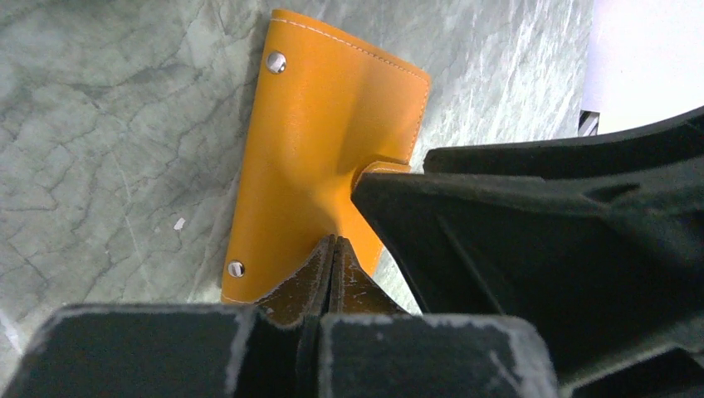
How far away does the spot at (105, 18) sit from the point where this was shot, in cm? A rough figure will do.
9 cm.

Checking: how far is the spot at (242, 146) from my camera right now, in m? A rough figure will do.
0.13 m.

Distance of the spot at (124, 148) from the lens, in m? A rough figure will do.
0.10 m.

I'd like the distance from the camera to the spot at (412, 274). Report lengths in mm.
115 mm.

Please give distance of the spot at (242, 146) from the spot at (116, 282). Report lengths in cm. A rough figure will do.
6 cm.

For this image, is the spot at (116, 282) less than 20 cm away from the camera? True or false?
True.

